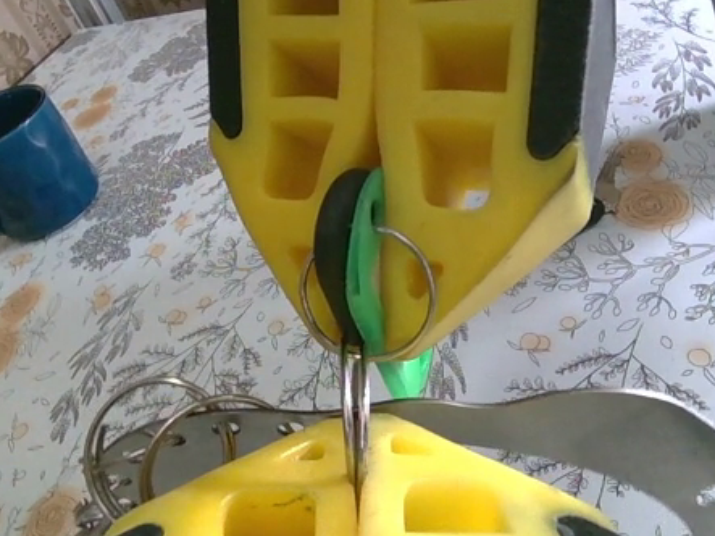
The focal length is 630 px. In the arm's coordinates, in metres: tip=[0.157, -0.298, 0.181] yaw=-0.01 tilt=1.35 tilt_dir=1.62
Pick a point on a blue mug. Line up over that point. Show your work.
Blue mug: at (7, 150)
Spot straight below the gripper: (359, 450)
Offset right in the picture ≈ -0.257 m
Offset up in the picture ≈ 0.301 m
Picture right, in the arm's axes = (cos(yaw), sin(yaw)) = (cos(-0.01), sin(-0.01)) = (1.000, -0.010)
Picture up, in the arm's axes = (-sin(yaw), cos(yaw)) = (0.010, 1.000)
Move = offset right · picture right + offset up · picture up = -0.257 · (1.000, -0.010) + 0.301 · (0.010, 1.000) = (-0.254, 0.304) m
Goal = tip + move = (0.157, -0.298) + (-0.254, 0.304) = (-0.097, 0.006) m
Distance to move = √((-0.254)² + 0.304²) = 0.396 m
Lined up to begin with (within 0.02 m)? 0.396 ≥ 0.02, so no
